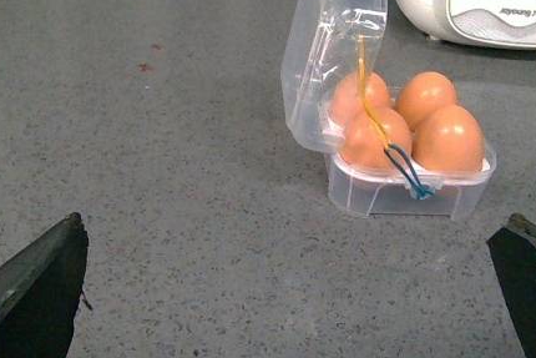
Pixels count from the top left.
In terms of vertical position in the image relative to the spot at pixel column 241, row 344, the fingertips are further up.
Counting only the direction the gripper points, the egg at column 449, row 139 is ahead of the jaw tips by 7in.
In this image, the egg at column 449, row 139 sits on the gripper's right.
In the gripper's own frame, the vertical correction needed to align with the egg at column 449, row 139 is 3in down.
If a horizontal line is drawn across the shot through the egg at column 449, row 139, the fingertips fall below it.
